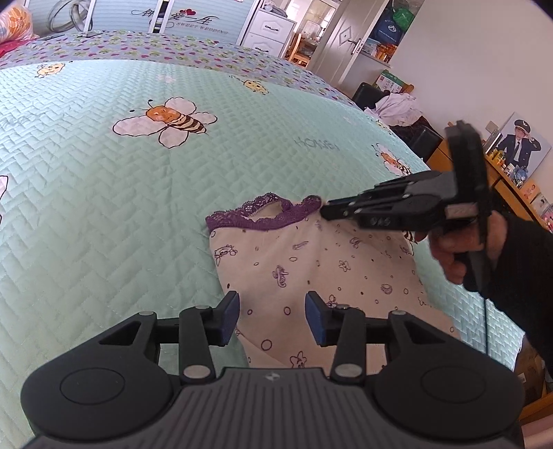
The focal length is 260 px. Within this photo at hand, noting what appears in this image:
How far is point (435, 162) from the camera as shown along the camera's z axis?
1269 millimetres

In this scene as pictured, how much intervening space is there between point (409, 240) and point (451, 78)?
2.106m

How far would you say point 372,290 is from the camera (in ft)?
0.715

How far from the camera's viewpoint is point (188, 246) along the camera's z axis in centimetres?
21.0

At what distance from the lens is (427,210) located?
0.586ft

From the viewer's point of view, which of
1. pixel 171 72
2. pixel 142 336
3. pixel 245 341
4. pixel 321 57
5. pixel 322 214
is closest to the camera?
pixel 142 336

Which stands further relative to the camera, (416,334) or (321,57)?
(321,57)

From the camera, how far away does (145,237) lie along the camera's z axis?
0.649 feet

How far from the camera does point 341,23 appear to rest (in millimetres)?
2182

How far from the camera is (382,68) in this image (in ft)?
6.616

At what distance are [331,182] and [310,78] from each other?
98.9 centimetres

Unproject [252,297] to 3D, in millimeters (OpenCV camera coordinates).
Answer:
(-14, 41, 166)

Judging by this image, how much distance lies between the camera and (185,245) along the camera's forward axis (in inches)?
8.25

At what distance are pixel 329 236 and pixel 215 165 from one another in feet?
0.538

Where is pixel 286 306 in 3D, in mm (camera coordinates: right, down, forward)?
(9, 48, 168)

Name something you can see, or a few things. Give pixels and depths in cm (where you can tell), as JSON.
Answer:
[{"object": "mint bee-print bedspread", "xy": [103, 193], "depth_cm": 20.9}, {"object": "cream garment", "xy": [311, 262], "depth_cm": 21.6}, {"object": "wooden dresser", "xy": [511, 186]}, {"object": "purple lace neckline", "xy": [262, 215]}]

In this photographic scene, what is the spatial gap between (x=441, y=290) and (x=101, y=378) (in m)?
0.401

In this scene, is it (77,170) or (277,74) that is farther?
(277,74)
